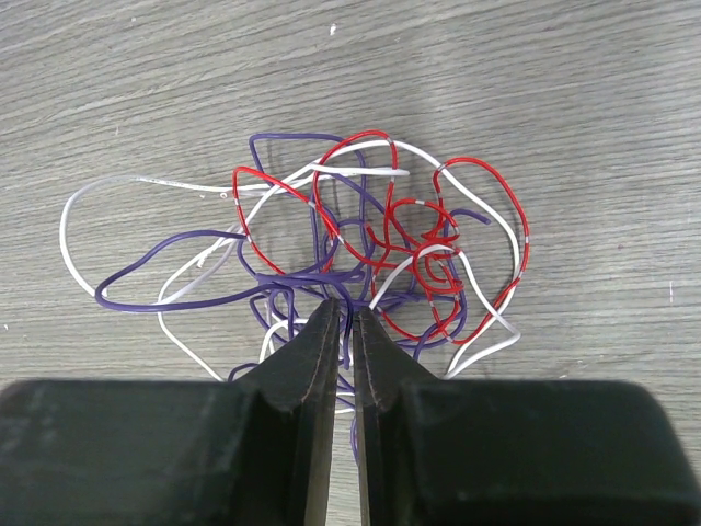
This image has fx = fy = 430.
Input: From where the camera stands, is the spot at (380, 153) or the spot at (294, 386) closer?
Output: The closer one is the spot at (294, 386).
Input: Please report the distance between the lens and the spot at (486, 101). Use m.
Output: Its depth is about 0.158 metres.
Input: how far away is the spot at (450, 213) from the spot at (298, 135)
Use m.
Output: Roughly 0.070 metres.
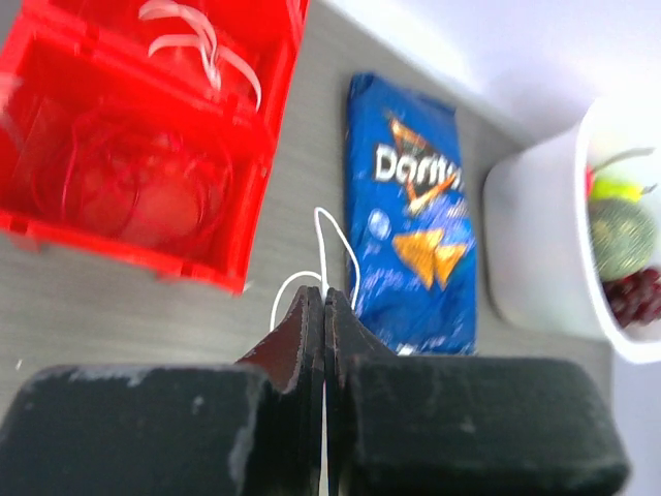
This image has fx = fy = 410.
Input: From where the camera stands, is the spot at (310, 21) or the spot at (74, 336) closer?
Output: The closer one is the spot at (74, 336).
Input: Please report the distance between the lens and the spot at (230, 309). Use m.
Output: Its depth is about 0.343 metres.
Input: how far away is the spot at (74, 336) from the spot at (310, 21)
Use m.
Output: Roughly 0.373 metres.
